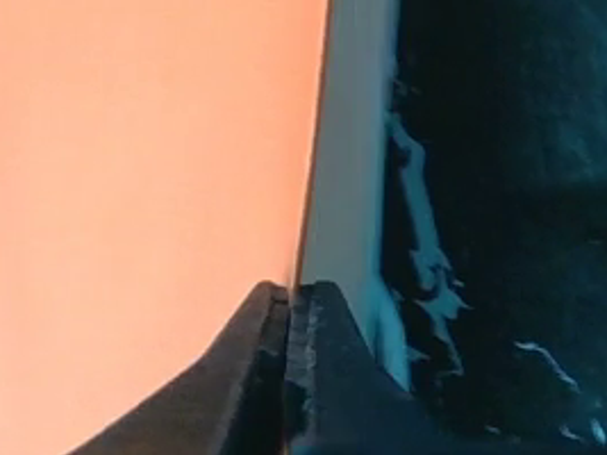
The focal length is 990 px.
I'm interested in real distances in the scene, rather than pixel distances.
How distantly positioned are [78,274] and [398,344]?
0.251 feet

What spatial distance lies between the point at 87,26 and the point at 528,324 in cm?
10.7

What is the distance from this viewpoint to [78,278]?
0.739 feet

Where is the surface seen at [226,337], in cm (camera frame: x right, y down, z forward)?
(-0.9, 1.3, 11.6)

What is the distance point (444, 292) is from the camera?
0.606 ft

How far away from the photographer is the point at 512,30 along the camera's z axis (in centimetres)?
15.7

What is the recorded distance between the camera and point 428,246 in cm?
18.4

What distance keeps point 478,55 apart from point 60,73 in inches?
3.81

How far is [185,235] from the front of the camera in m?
0.20

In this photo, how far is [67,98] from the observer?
0.21 m

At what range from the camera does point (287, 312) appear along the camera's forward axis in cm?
12.9

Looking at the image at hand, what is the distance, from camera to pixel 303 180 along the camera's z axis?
0.17 m

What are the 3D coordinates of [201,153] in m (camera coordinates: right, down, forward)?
(-0.019, -0.014, 0.186)

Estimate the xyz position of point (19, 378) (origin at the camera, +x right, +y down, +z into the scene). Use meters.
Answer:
(-0.071, 0.038, 0.252)

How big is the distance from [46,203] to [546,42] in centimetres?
12.5

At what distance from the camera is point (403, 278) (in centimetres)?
19.1
